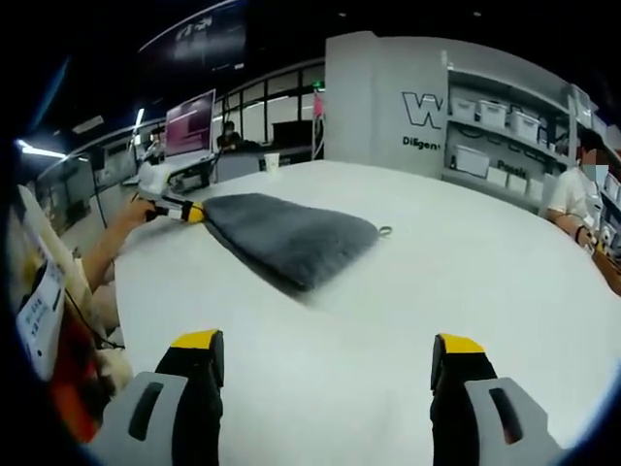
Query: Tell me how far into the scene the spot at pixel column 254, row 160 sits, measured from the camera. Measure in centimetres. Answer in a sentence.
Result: The picture puts the spot at pixel column 254, row 160 at a depth of 221.0 cm.
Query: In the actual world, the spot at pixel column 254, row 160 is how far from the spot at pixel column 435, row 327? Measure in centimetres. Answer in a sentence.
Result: The spot at pixel column 254, row 160 and the spot at pixel column 435, row 327 are 245.5 cm apart.
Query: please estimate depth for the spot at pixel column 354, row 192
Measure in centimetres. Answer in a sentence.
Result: The spot at pixel column 354, row 192 is at a depth of 61.0 cm.
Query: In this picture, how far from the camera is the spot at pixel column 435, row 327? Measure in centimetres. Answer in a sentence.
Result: The range from the camera to the spot at pixel column 435, row 327 is 18.3 cm.
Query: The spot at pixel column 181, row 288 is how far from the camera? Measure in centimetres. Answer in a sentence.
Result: The spot at pixel column 181, row 288 has a depth from the camera of 22.9 cm.
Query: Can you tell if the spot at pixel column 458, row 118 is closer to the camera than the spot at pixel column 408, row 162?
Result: yes
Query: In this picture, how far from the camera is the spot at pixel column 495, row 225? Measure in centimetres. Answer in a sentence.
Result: The spot at pixel column 495, row 225 lies at roughly 43.2 cm from the camera.
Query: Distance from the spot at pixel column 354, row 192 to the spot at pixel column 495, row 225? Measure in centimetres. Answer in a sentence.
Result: The real-world distance between the spot at pixel column 495, row 225 and the spot at pixel column 354, row 192 is approximately 45.0 cm.
